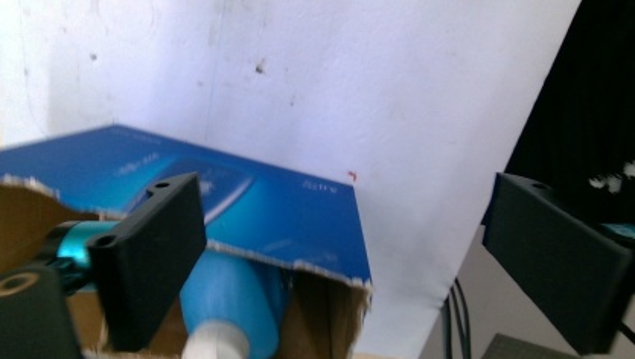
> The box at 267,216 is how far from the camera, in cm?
22.5
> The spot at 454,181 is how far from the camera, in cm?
34.0
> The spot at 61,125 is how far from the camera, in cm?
32.5
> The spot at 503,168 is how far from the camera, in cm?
33.5
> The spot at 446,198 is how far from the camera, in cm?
34.6
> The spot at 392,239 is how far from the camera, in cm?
36.2
